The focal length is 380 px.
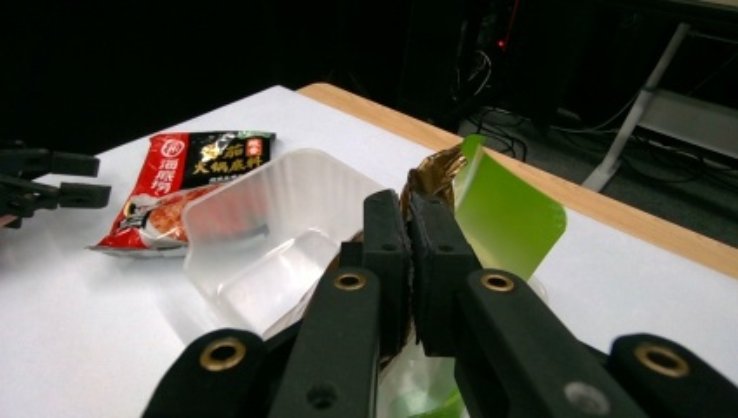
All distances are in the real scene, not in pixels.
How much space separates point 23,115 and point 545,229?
111.6 centimetres

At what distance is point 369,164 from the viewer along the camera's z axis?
0.48 m

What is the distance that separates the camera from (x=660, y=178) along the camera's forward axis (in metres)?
1.58

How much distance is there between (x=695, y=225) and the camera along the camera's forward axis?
1.37 m

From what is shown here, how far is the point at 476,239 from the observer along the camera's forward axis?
0.16 m

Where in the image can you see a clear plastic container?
(263, 216)

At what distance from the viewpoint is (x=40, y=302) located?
1.050 feet

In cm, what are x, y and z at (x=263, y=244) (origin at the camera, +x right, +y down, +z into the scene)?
(-9.8, 3.4, 35.6)

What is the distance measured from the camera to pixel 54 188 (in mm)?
336

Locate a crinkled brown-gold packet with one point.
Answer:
[436, 169]

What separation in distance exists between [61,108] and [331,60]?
0.97 metres

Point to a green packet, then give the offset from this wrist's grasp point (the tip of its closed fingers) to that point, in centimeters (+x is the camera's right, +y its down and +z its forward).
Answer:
(509, 209), offset (4.7, -0.6, 3.7)

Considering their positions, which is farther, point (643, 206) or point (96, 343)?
point (643, 206)

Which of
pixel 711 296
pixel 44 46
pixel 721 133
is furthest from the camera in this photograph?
pixel 721 133

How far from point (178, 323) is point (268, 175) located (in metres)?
0.14

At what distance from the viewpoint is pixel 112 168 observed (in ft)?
1.52

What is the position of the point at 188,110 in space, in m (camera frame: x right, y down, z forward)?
(-0.555, -0.303, 1.166)

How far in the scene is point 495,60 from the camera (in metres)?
1.88

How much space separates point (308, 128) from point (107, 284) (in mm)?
313

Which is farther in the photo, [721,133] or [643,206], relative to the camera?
[643,206]
